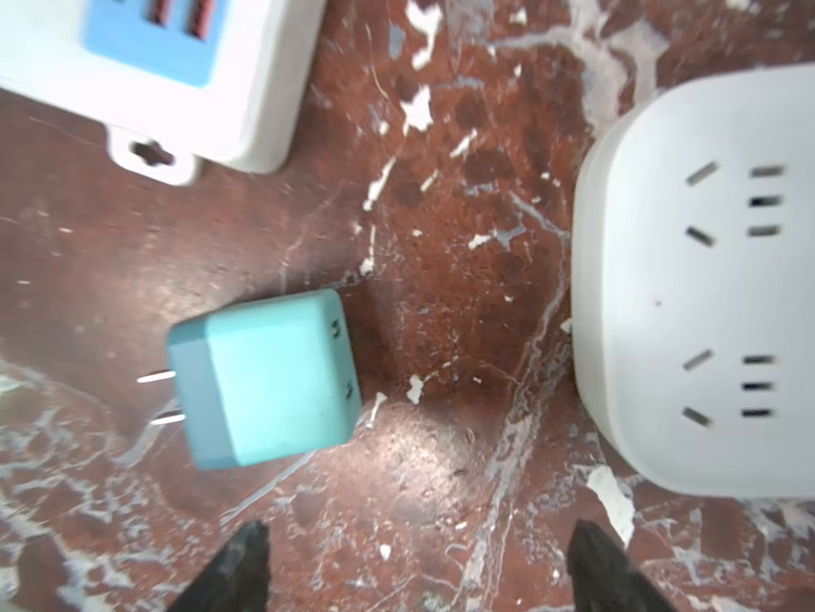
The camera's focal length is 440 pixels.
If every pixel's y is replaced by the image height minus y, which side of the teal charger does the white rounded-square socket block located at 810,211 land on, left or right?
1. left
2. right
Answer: 2. right
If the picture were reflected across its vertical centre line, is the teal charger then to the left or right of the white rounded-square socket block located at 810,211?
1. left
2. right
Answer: 2. right
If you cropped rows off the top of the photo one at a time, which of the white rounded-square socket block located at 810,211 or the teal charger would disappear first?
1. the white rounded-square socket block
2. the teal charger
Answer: 1. the white rounded-square socket block
